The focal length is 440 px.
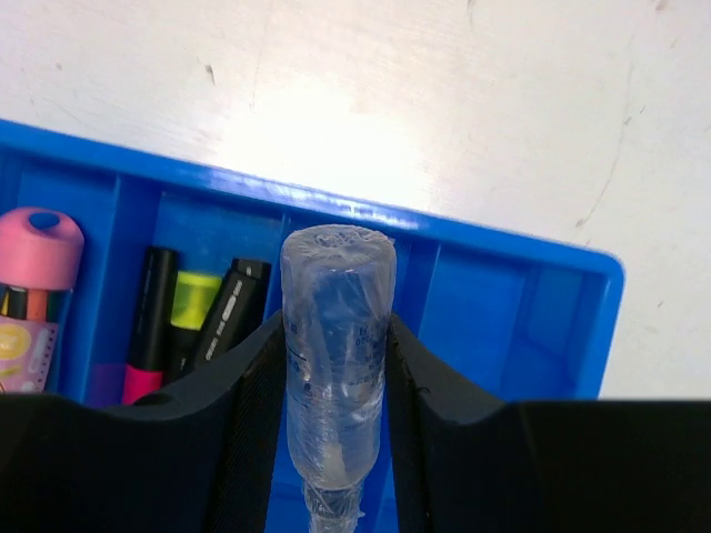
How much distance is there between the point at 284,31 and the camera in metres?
0.266

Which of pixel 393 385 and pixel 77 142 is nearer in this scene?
pixel 393 385

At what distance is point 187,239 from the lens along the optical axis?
0.879ft

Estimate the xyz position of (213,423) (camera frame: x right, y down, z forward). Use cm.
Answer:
(-2.1, 2.3, 6.5)

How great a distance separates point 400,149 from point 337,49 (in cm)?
7.3

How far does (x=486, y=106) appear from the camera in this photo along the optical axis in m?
0.283

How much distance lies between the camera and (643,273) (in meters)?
0.305

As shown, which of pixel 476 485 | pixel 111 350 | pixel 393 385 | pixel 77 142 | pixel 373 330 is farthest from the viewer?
pixel 111 350

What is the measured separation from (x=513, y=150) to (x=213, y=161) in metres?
0.194

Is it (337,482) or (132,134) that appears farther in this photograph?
(132,134)

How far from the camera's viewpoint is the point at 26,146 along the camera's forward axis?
17.4 cm

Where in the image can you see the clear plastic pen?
[336,279]

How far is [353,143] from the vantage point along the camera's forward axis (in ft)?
0.908

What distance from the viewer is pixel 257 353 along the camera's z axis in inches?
4.10

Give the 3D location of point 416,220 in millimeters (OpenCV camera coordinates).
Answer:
(27, -24, 199)

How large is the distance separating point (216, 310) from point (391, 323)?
0.484ft

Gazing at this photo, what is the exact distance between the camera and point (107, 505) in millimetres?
44

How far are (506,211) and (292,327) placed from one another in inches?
8.06
